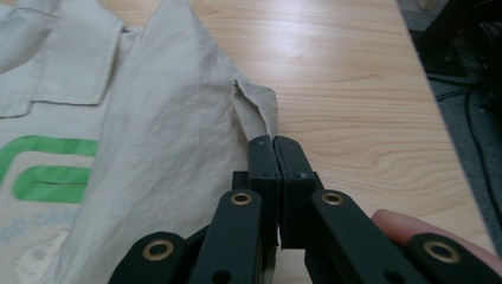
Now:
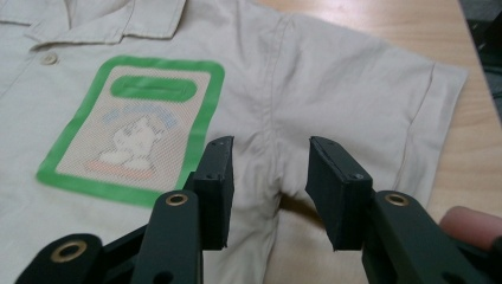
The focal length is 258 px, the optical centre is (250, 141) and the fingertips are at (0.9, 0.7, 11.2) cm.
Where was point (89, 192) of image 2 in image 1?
out of view
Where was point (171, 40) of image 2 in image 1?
[99, 106]
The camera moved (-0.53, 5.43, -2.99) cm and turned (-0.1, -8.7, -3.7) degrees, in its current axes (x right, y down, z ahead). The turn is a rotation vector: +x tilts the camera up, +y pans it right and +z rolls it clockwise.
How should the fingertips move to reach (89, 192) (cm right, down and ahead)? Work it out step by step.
Same point in image 1: out of view, so can't triangulate
Estimated depth ≈ 13.3 cm
Right of the camera = (x - centre x) × depth / focal length = (89 - 250) × 13.3 / 258 = -8.3 cm
Down from the camera = (y - centre y) × depth / focal length = (192 - 141) × 13.3 / 258 = 2.6 cm
From the fingertips = (right, down, depth) - fingertips = (-8.3, 2.6, 13.3) - (0.9, 0.7, 11.2) = (-9.2, 1.9, 2.1) cm
Would closing now pinch that exact spot? no
